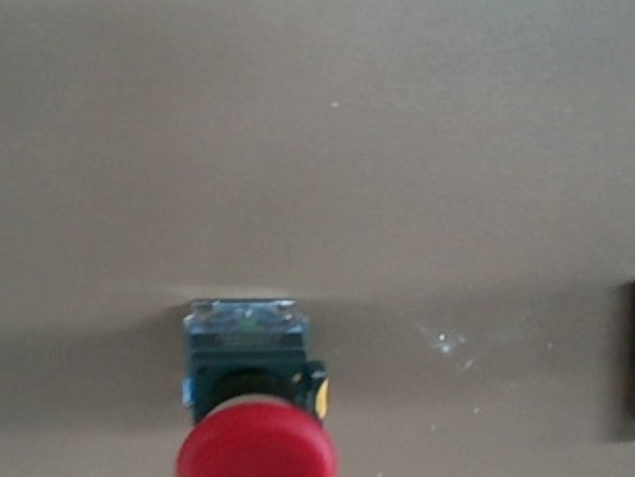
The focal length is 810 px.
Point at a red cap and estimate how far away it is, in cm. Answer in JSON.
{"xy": [258, 465], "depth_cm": 18.8}
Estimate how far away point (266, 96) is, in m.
0.230
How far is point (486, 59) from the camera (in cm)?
23.2
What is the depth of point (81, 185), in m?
0.235
